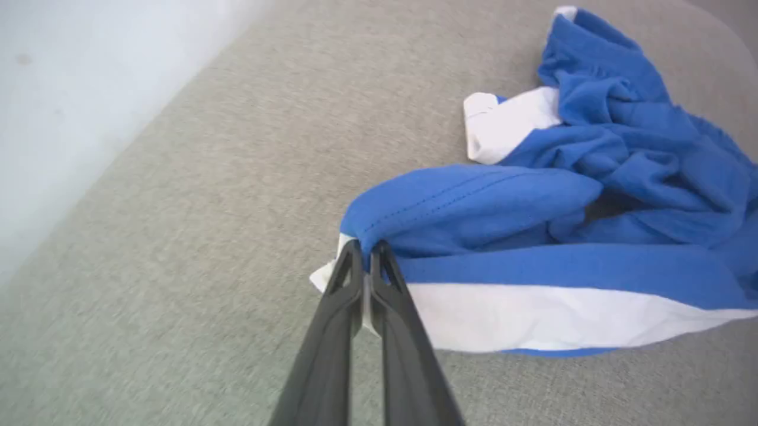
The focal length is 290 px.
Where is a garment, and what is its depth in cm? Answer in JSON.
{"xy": [540, 280], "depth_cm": 10.8}
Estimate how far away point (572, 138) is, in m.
0.159
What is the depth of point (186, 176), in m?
0.213
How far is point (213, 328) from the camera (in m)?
0.163
